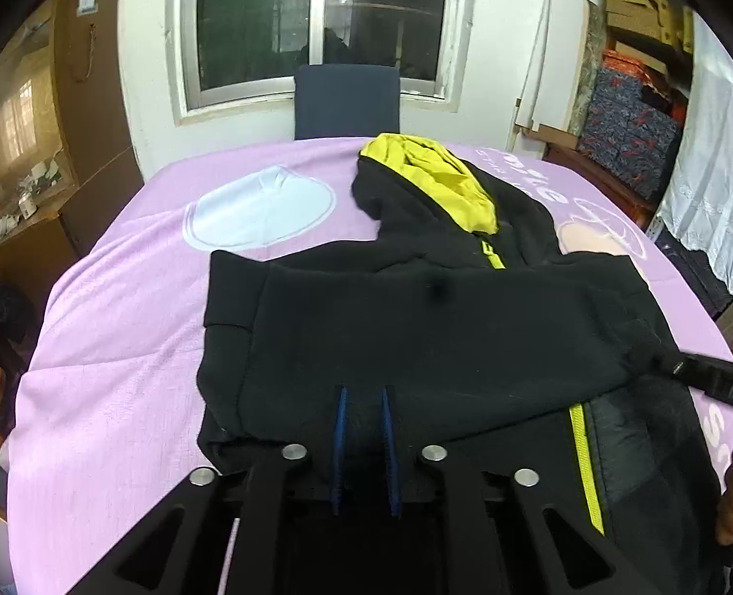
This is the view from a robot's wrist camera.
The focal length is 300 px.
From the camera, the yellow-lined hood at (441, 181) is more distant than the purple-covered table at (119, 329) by 14.5 cm.
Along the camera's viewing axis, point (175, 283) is 22.2 cm out.
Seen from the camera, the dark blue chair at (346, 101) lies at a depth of 91.7 cm.
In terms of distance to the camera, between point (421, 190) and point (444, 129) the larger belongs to point (444, 129).
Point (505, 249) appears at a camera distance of 25.5 cm.
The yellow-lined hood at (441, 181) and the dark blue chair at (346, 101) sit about 83.8 cm from each other.
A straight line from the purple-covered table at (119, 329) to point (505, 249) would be 33.9 cm long.
